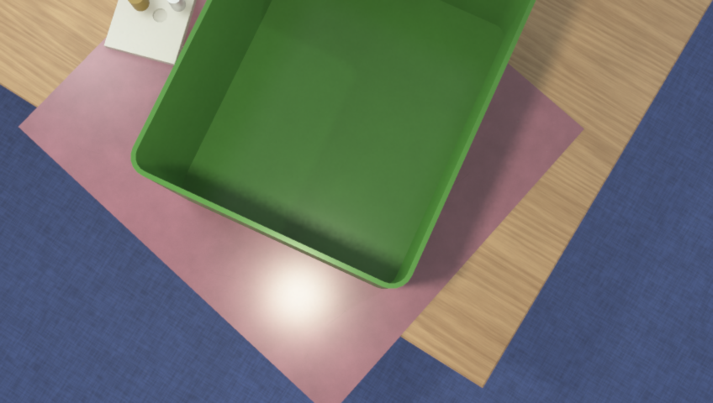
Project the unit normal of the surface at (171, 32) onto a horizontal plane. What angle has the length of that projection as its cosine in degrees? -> approximately 90 degrees
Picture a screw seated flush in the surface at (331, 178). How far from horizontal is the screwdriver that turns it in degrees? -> approximately 90 degrees
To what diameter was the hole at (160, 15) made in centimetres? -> approximately 1.8 centimeters
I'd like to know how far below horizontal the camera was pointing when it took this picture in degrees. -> approximately 83 degrees
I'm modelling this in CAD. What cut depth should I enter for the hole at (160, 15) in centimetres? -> approximately 0.4 centimeters
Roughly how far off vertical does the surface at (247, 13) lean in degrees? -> approximately 0 degrees
